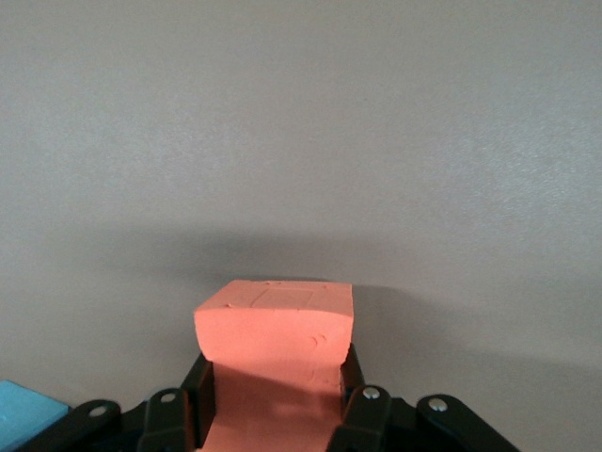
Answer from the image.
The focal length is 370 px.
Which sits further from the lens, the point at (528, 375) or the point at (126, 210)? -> point at (126, 210)
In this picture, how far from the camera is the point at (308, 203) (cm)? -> 22.3
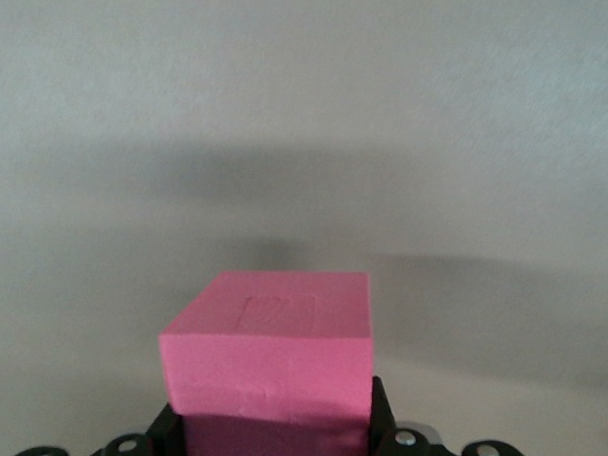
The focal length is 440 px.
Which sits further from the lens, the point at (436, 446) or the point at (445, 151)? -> point at (445, 151)
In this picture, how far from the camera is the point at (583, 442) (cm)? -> 24.9
